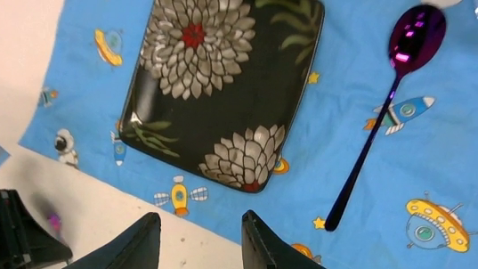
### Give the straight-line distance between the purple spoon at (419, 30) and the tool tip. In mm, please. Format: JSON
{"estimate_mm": 257}

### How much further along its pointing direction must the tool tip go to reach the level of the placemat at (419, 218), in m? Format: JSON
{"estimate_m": 0.081}

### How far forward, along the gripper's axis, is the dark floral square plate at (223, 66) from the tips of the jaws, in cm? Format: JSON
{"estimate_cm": 24.3}

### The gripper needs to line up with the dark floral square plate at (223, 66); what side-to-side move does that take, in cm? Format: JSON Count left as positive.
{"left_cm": -1.8}

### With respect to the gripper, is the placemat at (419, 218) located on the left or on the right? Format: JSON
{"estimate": "right"}

